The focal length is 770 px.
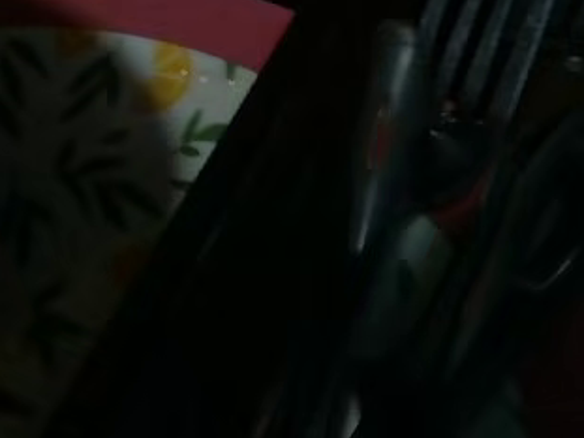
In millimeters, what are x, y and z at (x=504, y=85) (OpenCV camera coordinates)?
(31, -19, 118)

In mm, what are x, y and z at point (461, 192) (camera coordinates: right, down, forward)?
(22, -3, 104)

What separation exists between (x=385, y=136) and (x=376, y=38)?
2.3cm

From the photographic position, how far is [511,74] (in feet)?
0.392

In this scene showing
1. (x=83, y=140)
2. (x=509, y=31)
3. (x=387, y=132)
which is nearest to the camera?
(x=387, y=132)

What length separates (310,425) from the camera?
8.3cm

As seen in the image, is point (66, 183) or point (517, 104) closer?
point (517, 104)

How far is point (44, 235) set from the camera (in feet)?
0.447

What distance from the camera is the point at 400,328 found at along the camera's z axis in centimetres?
9.4

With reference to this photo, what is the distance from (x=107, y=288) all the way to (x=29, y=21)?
2.79 inches

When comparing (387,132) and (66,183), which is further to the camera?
(66,183)

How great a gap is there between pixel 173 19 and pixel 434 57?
0.069m

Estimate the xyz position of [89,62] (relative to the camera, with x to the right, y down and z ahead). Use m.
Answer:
(-0.043, -0.033, 0.162)

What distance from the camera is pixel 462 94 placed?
4.57 inches

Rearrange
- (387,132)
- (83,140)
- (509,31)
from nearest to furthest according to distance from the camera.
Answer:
(387,132) < (509,31) < (83,140)

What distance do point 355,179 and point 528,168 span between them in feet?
0.081

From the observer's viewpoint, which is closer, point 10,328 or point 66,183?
point 10,328

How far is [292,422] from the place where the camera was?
0.082m

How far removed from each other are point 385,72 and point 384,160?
0.65 inches

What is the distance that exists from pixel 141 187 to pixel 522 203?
7.1 centimetres

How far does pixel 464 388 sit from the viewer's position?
0.301 feet

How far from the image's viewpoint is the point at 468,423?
0.090m

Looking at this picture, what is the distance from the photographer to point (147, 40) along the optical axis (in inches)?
6.50
